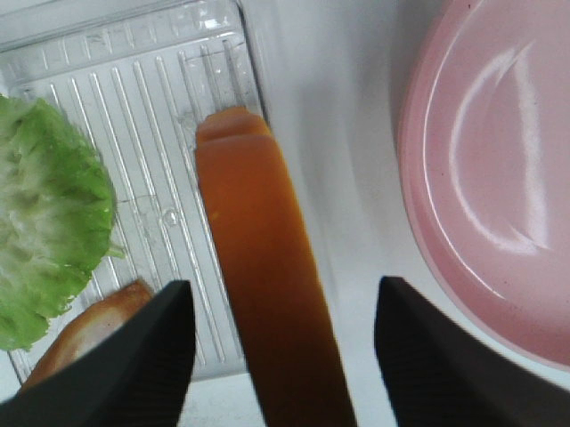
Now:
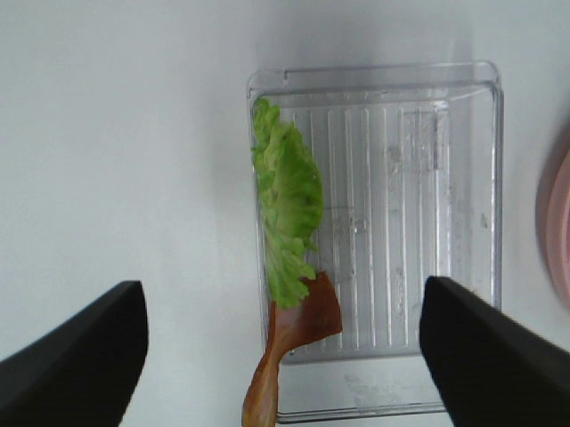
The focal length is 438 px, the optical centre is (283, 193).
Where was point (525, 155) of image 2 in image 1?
[367, 83]
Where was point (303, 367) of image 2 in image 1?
hidden
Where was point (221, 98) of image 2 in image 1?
out of view
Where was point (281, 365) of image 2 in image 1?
hidden
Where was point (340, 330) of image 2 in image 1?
hidden
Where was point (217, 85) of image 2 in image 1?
out of view
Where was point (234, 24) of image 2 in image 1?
out of view
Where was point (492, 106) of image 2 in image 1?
[305, 24]
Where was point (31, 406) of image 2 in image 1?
on the gripper
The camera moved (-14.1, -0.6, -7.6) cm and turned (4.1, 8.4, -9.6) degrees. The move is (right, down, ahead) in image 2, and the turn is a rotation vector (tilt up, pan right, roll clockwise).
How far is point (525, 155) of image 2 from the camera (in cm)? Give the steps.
Match in image 1: (367, 83)
Lens distortion: small
Without the rotation = (367, 83) rotated by (-4.1, -8.4, 9.6) degrees = (315, 127)
Parallax in x = 315 - 525 = -210 px
Pixels from centre = 315 - 283 = 32 px
Depth = (focal length · move right - pixels from centre · move ahead) / parallax = (438 · (-14.1) - 32 · (-7.6)) / (-210) = (-6175.8 - (-243.2)) / (-210) = -5932.6 / (-210) = 28.3 cm
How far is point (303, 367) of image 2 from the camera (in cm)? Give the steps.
Match in image 1: hidden, so can't triangulate
Estimated depth ≈ 29.5 cm
